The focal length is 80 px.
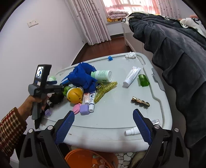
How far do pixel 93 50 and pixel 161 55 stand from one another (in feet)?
5.055

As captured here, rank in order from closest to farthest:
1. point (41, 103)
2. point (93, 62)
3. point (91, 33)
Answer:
point (41, 103) → point (93, 62) → point (91, 33)

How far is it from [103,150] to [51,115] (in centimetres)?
27.8

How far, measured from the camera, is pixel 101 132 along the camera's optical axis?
204 millimetres

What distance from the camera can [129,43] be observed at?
93.9cm

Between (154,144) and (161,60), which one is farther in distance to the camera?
(161,60)

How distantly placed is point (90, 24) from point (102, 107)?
6.035ft

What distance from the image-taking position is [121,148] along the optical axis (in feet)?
0.516

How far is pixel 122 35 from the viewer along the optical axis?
5.315 feet

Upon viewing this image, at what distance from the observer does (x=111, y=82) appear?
28.8cm

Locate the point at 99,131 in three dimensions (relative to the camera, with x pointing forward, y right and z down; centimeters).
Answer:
(20.6, -1.2, 12.0)

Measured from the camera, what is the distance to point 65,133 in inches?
3.09

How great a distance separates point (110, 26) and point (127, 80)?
1.883 m

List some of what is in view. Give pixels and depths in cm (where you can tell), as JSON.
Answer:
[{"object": "dark coat", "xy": [173, 51]}, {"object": "orange bin", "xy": [89, 159]}, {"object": "yellow cap", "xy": [75, 94], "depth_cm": 26.2}, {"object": "crumpled white tissue", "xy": [130, 55], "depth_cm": 35.5}, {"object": "gold clip", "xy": [140, 101], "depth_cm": 21.3}, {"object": "green cap", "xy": [143, 80], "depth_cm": 24.9}]

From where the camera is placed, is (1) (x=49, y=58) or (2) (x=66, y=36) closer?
(1) (x=49, y=58)

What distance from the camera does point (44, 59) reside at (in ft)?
2.107

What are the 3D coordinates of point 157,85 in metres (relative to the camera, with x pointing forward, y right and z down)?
(0.227, 0.184, -0.014)

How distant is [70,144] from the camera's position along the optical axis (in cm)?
20.1
